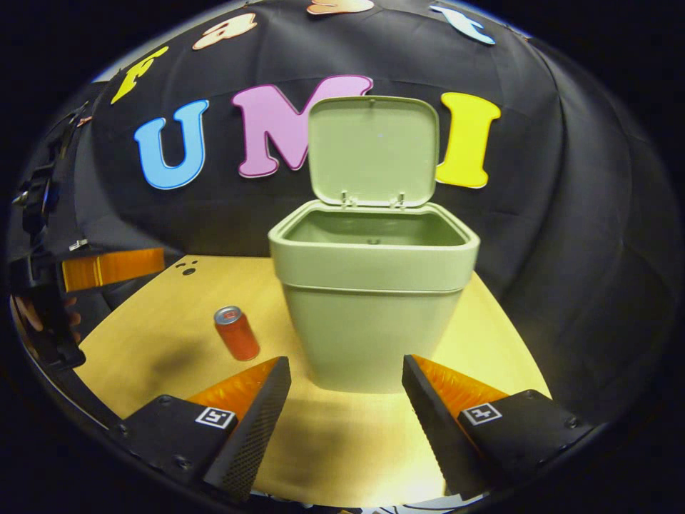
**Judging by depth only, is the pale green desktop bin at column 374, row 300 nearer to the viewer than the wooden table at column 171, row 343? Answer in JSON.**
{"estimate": true}

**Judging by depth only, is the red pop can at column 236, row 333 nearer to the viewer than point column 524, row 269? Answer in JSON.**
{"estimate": true}

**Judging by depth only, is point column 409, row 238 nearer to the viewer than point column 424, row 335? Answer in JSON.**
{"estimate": false}

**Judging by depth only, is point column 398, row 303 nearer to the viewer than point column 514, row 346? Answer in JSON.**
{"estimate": true}

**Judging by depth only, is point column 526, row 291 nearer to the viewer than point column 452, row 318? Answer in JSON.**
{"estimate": false}

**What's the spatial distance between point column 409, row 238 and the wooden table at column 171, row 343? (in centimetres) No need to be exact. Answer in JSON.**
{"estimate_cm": 58}

